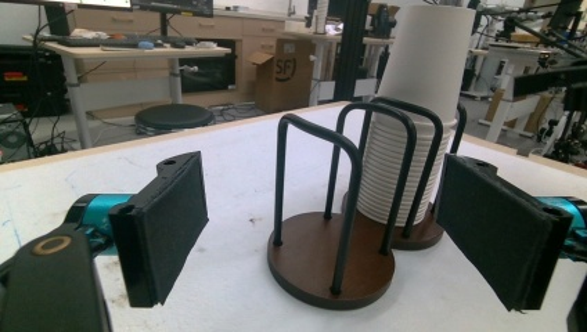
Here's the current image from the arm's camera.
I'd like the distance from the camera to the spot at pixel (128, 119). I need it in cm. about 234.0 cm
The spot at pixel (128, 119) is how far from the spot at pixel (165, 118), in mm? about 1382 mm
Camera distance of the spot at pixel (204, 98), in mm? about 3002 mm
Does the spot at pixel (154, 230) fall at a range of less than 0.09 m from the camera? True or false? true
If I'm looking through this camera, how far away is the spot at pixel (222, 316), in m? about 0.203 m
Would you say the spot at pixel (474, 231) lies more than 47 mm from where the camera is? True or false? true
